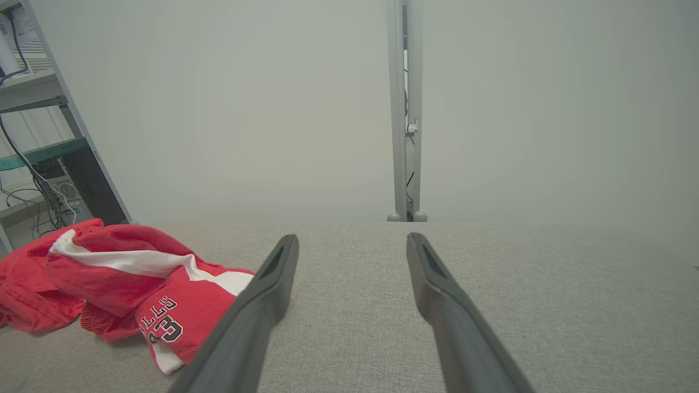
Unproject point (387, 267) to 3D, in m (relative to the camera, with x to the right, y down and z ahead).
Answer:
(0.051, 0.067, 0.358)

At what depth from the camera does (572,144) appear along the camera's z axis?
2.042 feet

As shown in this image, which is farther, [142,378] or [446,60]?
[446,60]

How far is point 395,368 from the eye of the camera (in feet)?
0.761

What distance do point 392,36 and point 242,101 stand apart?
1.372 feet

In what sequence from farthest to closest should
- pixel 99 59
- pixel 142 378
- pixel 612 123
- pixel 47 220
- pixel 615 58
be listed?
pixel 47 220, pixel 99 59, pixel 612 123, pixel 615 58, pixel 142 378

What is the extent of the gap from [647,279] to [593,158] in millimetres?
458

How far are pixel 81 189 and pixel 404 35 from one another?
175.1 centimetres

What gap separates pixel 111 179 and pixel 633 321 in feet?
4.294

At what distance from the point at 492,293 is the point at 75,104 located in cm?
119.7

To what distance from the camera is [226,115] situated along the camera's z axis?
0.748m

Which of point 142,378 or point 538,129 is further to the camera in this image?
point 538,129

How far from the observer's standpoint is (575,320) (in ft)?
0.832

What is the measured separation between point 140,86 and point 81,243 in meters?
0.729

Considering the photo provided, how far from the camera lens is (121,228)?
0.268m

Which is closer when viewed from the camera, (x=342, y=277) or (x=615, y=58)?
(x=342, y=277)

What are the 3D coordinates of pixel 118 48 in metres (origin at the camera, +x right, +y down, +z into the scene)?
(-0.628, -0.462, 0.704)

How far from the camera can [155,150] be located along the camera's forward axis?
834 millimetres

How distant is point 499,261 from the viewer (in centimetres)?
34.9

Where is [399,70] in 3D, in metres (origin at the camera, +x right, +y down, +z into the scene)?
(0.119, -0.348, 0.631)

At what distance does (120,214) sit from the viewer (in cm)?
158.9

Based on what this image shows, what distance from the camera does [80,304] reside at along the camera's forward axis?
1.137ft

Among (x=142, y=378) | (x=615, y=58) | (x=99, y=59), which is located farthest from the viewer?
(x=99, y=59)
